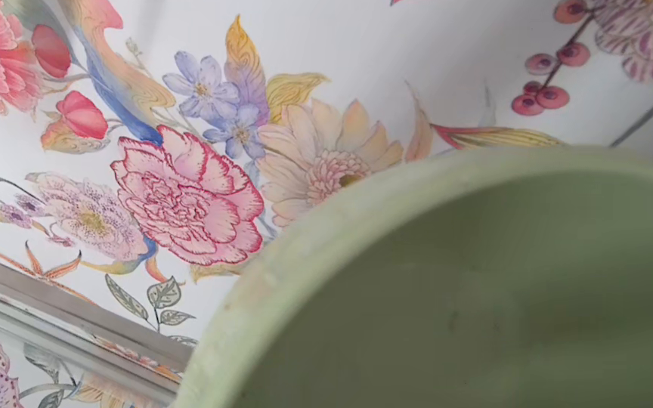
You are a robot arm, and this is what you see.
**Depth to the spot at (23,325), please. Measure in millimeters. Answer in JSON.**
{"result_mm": 662}

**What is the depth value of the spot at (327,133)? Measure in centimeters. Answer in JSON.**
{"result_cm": 29.6}

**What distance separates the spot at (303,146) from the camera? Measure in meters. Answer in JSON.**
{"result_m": 0.307}

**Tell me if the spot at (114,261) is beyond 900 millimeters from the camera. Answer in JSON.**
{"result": false}

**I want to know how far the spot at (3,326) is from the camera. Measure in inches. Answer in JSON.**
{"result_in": 25.5}

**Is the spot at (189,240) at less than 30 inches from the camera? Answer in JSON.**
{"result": true}

